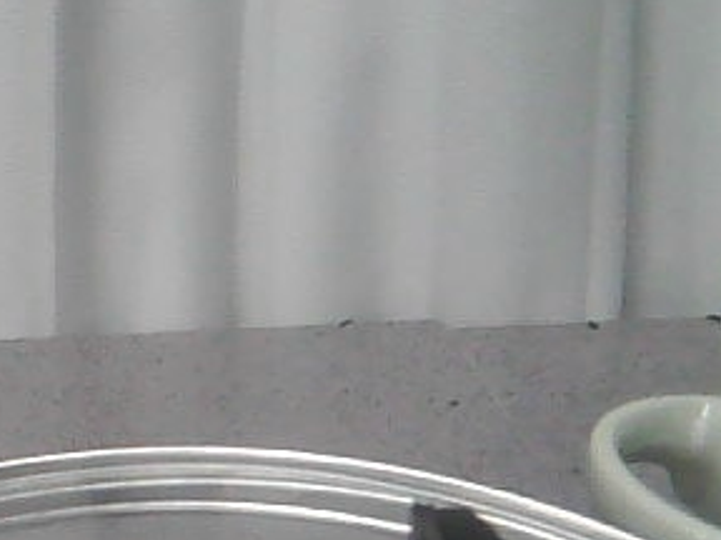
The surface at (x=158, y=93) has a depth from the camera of 60 centimetres.
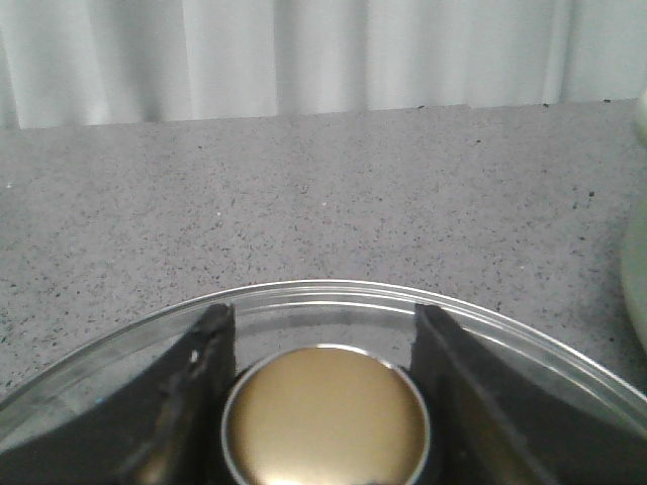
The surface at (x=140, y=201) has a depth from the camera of 37 centimetres.
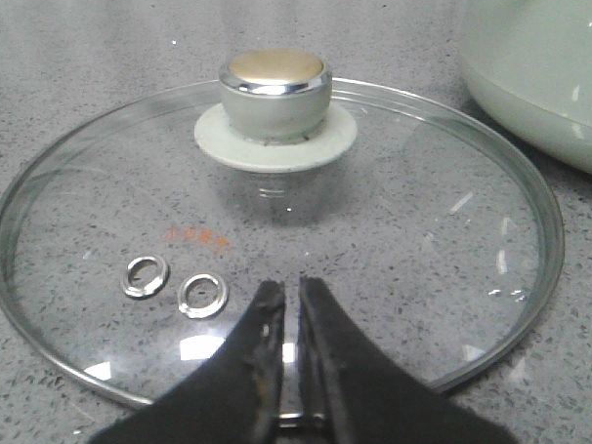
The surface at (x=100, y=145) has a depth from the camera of 27 centimetres.
